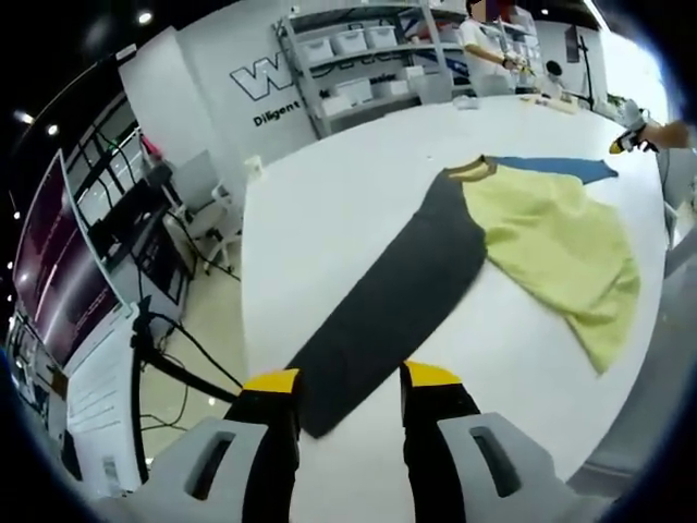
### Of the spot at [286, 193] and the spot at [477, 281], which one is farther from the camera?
It would be the spot at [286, 193].

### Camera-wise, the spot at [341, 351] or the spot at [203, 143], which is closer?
The spot at [341, 351] is nearer.

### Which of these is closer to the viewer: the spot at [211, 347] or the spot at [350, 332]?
The spot at [350, 332], I think.

